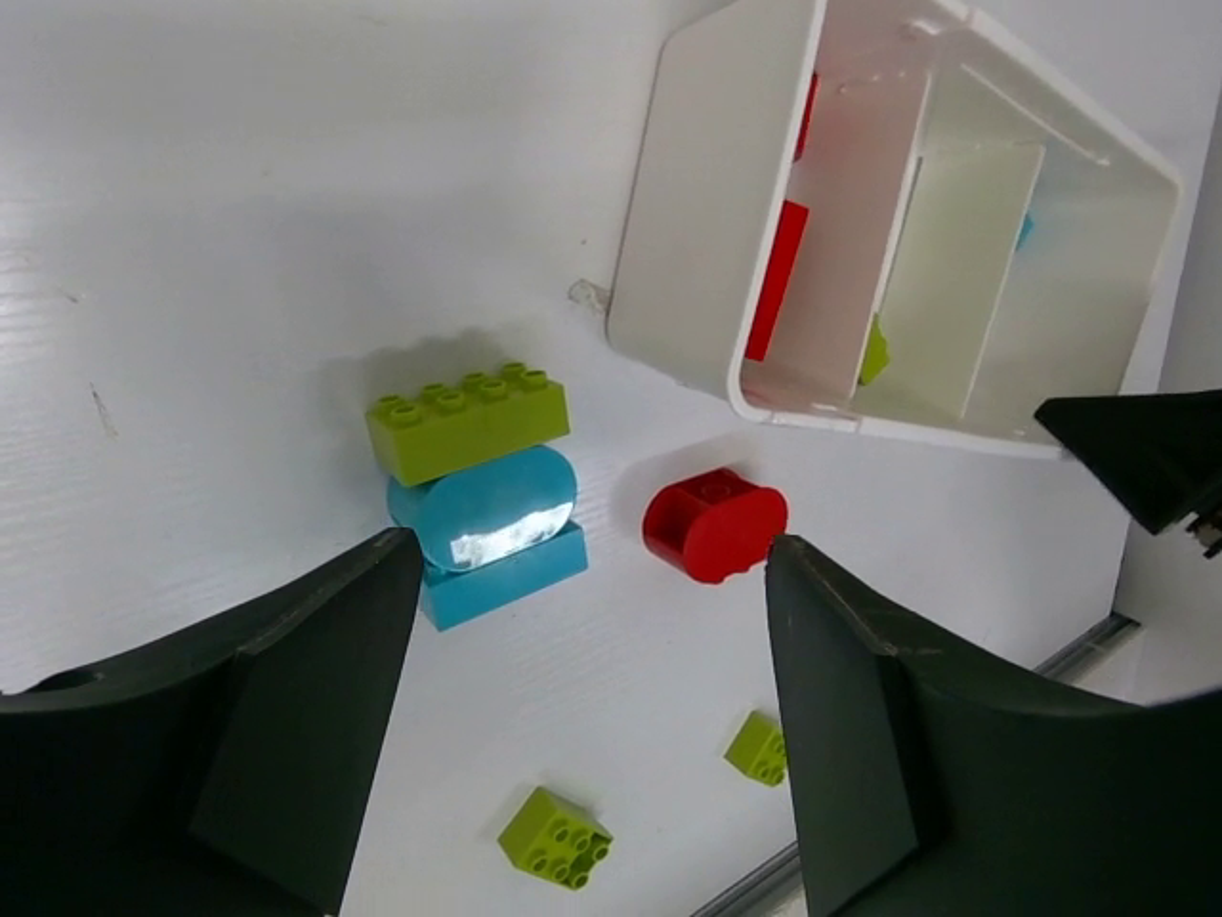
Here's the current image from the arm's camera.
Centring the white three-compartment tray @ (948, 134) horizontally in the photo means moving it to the left.
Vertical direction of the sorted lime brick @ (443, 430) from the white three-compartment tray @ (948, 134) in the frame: down
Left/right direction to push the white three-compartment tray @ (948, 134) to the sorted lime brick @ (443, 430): left.
